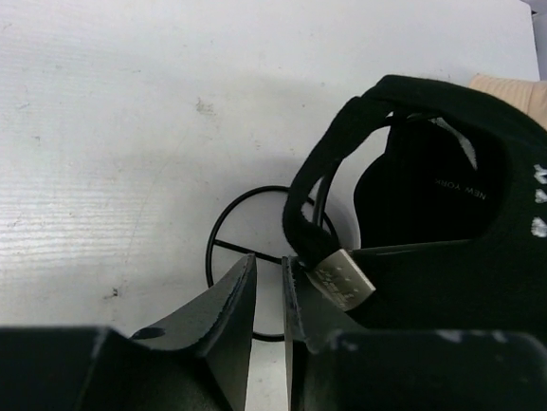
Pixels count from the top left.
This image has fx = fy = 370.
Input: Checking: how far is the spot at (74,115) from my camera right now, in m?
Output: Somewhere near 0.283 meters.
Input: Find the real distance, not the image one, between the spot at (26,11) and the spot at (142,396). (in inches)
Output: Estimated: 13.0 inches.
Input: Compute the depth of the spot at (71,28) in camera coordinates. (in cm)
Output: Its depth is about 29.1 centimeters.
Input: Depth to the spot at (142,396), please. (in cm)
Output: It's about 4.2 centimeters away.
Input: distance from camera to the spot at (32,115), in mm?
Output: Depth: 270 millimeters.
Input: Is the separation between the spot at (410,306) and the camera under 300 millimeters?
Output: Yes
